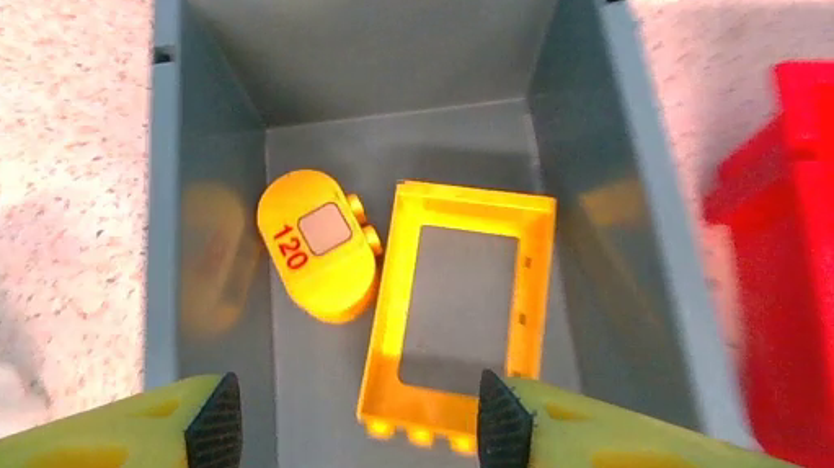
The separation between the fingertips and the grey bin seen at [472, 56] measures 20.1 cm.
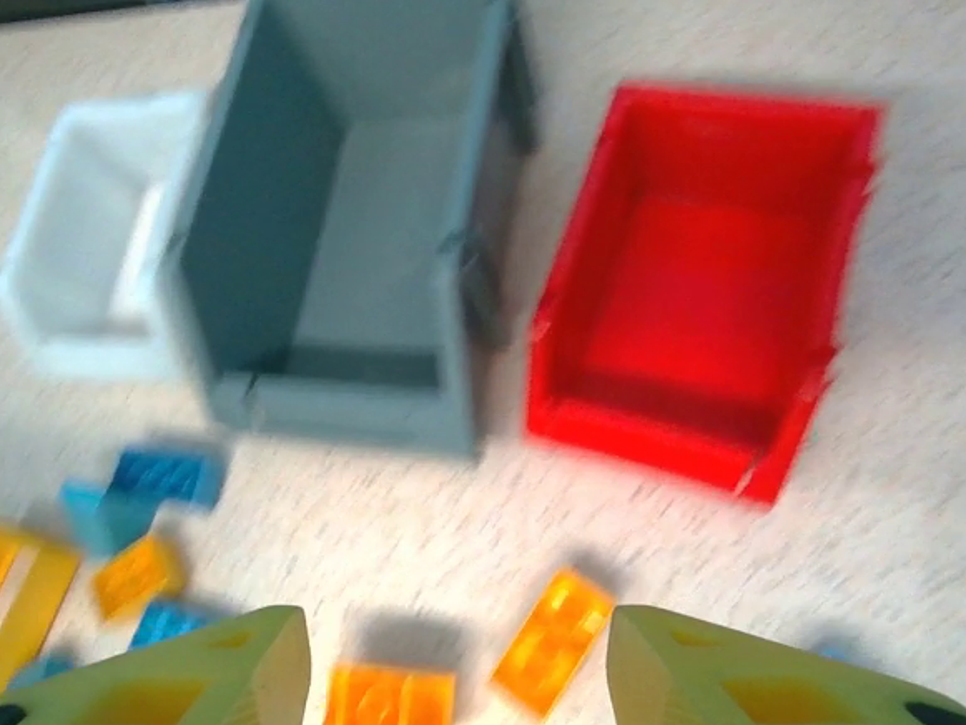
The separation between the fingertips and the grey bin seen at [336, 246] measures 37.1 cm.
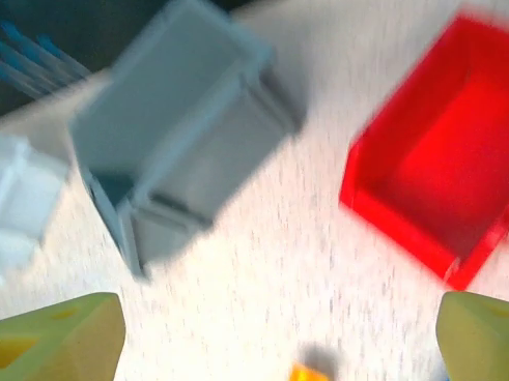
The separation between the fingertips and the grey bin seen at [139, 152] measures 44.5 cm.
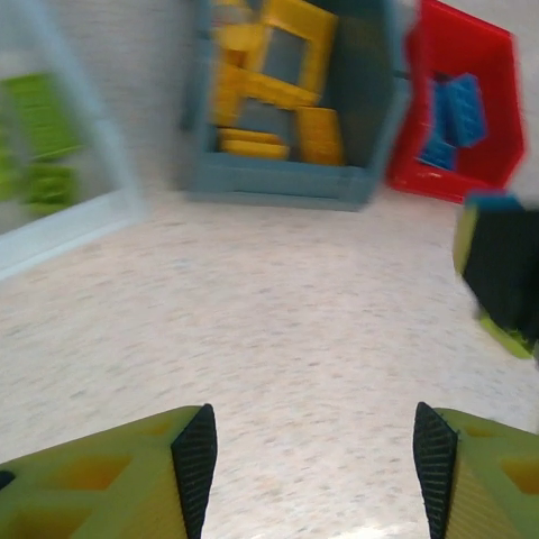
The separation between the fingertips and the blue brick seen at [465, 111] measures 42.6 cm.
